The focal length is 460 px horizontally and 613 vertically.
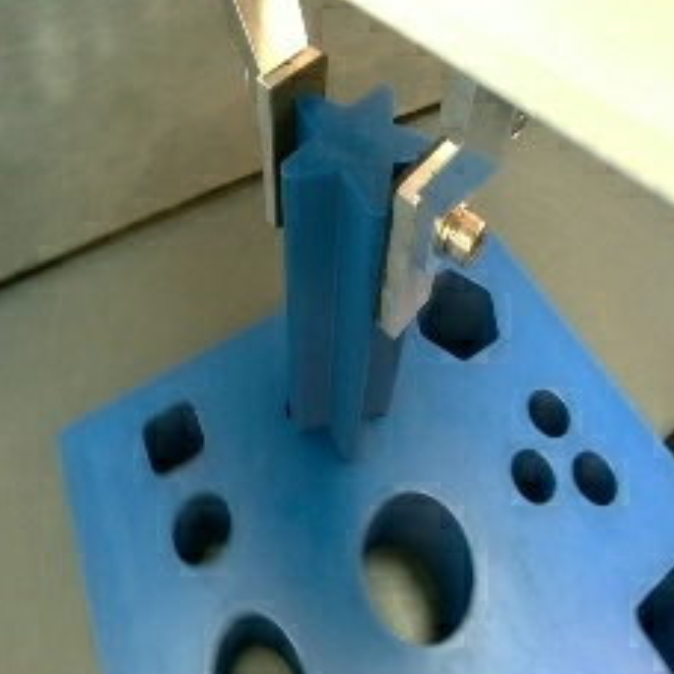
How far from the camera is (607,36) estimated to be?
6.8 centimetres

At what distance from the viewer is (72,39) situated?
0.903ft

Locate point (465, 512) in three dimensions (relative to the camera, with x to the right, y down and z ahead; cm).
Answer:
(5.1, 5.2, 18.6)

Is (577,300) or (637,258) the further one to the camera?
(637,258)

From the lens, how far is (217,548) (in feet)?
0.692

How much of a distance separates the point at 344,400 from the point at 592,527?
108mm

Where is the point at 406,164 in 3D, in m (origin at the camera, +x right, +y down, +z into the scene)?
(0.018, -0.034, 0.124)

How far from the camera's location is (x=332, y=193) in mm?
123

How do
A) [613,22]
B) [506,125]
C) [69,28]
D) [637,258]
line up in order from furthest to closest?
[637,258], [69,28], [506,125], [613,22]

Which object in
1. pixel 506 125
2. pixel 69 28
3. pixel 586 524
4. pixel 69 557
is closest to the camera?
pixel 506 125

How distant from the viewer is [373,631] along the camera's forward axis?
0.163 meters

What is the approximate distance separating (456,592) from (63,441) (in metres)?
0.170

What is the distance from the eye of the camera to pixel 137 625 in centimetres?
15.7

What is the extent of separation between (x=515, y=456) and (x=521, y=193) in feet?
0.675

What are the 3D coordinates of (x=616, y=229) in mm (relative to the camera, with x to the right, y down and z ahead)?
(203, -59, 346)

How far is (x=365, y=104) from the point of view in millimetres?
138

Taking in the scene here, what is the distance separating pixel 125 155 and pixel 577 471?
0.293 metres

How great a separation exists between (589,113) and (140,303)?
0.266 meters

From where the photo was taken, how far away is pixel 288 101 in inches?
5.24

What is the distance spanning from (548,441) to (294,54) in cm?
15.7

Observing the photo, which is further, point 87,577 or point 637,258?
point 637,258

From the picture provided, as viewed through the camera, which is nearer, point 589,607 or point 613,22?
point 613,22

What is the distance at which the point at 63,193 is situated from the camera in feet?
0.932
